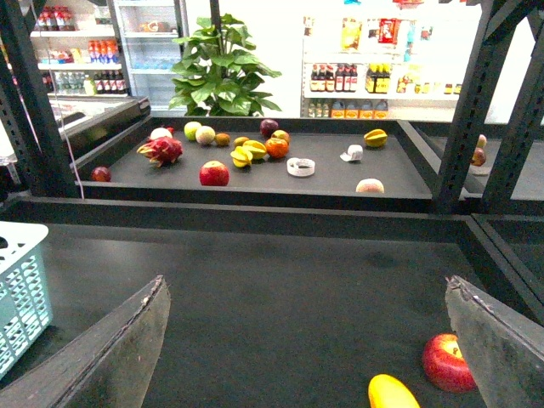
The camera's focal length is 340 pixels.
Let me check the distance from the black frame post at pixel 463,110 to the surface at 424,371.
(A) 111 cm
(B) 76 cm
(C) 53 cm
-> (C) 53 cm
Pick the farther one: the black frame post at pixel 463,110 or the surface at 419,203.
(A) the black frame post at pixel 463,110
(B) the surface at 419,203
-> (B) the surface at 419,203
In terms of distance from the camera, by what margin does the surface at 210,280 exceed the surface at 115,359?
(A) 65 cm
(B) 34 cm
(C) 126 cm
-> (A) 65 cm
